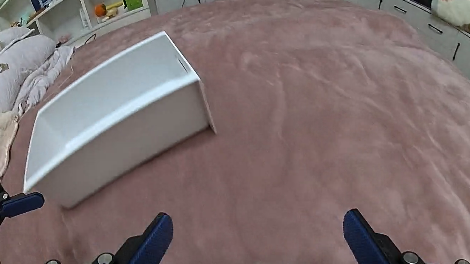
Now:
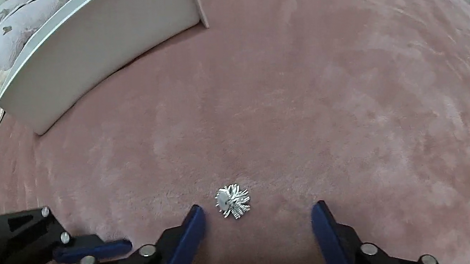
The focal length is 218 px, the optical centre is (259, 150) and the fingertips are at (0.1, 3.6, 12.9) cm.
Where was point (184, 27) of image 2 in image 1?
[196, 131]
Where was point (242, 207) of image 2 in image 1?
out of view
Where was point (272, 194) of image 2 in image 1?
out of view
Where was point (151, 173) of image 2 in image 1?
[197, 260]
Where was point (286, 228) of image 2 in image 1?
out of view
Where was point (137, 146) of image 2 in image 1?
[181, 240]
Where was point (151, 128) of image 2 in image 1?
[190, 228]
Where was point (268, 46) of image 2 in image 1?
[265, 162]
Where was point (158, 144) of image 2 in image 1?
[198, 240]
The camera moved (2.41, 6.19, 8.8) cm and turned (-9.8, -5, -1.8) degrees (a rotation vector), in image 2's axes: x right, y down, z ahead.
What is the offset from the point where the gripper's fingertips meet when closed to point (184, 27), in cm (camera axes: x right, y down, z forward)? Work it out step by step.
Same point in image 1: (196, 131)
Lens distortion: too large to triangulate
Estimated depth ≈ 21.4 cm
Right of the camera ≈ -8.7 cm
Down from the camera ≈ -14.3 cm
From the fingertips = (right, down, depth) − fingertips = (-8.7, -14.3, 21.4) − (0.1, 3.6, 12.9) = (-8.8, -17.9, 8.5) cm
Is that point where the fingertips would close? no
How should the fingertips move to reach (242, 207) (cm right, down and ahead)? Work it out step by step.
Same point in image 1: out of view, so can't triangulate
Estimated depth ≈ 11.8 cm
Right of the camera = (x − centre x) × depth ÷ focal length = (242 − 259) × 11.8 ÷ 218 = -0.9 cm
Down from the camera = (y − centre y) × depth ÷ focal length = (207 − 150) × 11.8 ÷ 218 = 3.1 cm
From the fingertips = (right, down, depth) − fingertips = (-0.9, 3.1, 11.8) − (0.1, 3.6, 12.9) = (-1.0, -0.5, -1.1) cm
Is that point where the fingertips would close? yes
